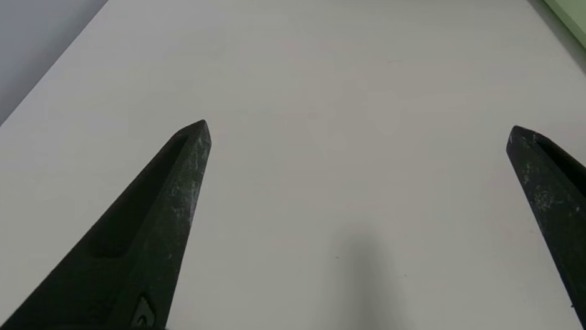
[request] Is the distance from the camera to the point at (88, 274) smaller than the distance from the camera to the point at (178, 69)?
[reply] Yes.
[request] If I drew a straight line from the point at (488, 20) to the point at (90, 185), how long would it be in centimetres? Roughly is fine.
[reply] 33 centimetres.
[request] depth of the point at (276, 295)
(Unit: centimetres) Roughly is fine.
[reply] 19 centimetres.
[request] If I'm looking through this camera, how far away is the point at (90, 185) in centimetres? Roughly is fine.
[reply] 24 centimetres.
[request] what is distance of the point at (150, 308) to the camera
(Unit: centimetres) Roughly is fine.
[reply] 8 centimetres.
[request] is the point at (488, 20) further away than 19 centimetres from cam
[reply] Yes.
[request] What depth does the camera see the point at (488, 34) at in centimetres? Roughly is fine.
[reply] 32 centimetres.
